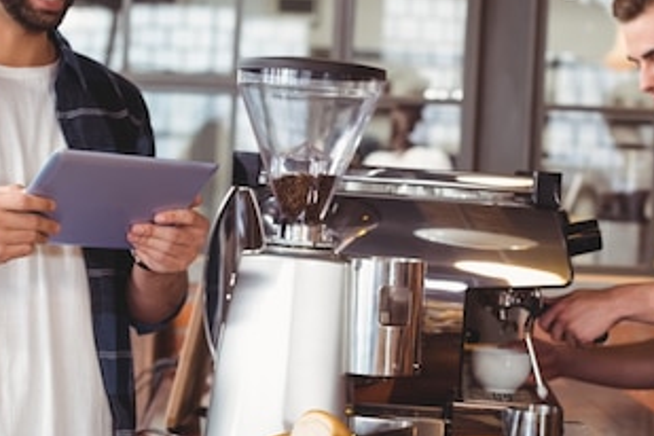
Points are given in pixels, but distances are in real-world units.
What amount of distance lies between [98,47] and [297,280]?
2731 millimetres

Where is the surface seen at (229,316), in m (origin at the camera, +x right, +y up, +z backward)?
(-0.12, -0.13, -2.08)

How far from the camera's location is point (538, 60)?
14.7 feet

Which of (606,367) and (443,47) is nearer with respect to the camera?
(606,367)

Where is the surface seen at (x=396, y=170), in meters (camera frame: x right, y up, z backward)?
(0.11, 0.07, -2.47)

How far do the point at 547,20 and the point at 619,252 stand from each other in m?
0.67

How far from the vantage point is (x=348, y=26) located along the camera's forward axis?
4.55 m

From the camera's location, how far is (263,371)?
6.72ft

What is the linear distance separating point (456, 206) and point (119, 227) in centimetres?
54

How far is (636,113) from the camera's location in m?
4.48

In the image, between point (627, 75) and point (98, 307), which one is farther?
point (627, 75)

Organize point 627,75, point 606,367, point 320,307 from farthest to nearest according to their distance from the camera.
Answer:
point 627,75 > point 606,367 > point 320,307

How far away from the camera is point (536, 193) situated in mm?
2456

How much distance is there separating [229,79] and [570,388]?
4.78ft

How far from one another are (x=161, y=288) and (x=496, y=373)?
49 cm

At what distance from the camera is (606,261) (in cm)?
449

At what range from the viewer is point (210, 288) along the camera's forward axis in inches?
93.6

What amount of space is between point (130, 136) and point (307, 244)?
0.41 meters

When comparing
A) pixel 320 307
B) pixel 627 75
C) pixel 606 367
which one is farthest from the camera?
pixel 627 75

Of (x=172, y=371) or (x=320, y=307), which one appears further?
(x=172, y=371)

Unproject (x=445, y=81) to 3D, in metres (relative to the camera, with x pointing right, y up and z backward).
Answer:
(0.33, 0.38, -4.54)

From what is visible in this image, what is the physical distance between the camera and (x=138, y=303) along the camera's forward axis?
2.30m

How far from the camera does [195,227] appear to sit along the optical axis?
85.7 inches
